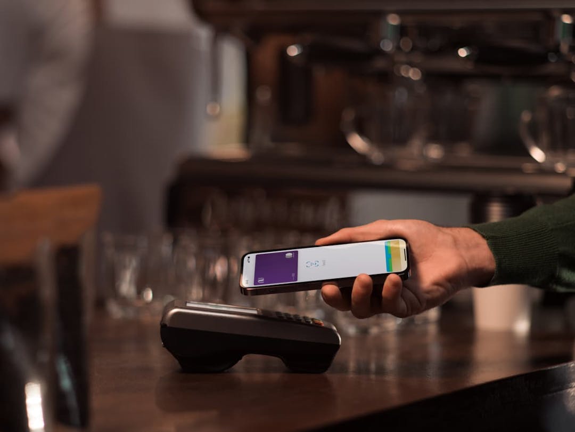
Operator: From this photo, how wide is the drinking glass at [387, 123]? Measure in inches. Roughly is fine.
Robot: 4 in
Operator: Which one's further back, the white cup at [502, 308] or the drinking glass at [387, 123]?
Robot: The drinking glass
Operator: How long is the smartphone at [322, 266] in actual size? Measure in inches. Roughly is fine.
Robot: 6 in
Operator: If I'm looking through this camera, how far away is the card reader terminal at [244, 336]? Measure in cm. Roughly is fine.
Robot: 122 cm
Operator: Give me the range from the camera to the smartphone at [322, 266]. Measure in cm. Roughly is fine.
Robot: 124 cm
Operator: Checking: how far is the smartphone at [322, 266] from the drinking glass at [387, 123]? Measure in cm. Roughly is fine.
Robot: 65 cm
